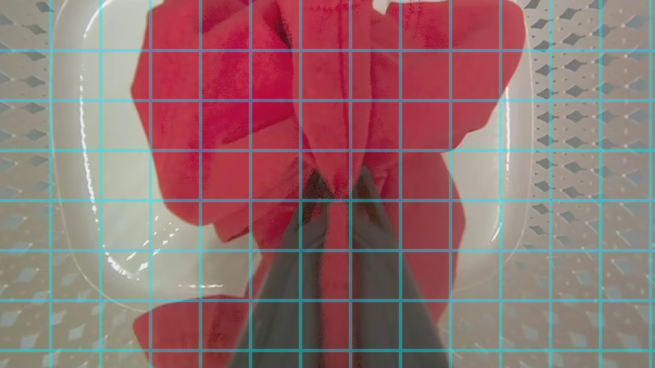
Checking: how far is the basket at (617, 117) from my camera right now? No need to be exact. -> 6 inches.
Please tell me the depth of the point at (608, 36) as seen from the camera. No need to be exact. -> 6 inches.
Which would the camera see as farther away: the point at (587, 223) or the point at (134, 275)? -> The point at (134, 275).
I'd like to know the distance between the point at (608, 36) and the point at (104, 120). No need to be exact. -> 10 inches.
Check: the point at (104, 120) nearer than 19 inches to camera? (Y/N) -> Y.
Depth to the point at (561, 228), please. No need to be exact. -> 7 inches.
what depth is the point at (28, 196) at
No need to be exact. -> 7 inches.
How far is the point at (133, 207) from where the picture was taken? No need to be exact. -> 9 inches.
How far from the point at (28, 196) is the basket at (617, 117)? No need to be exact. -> 11 inches.
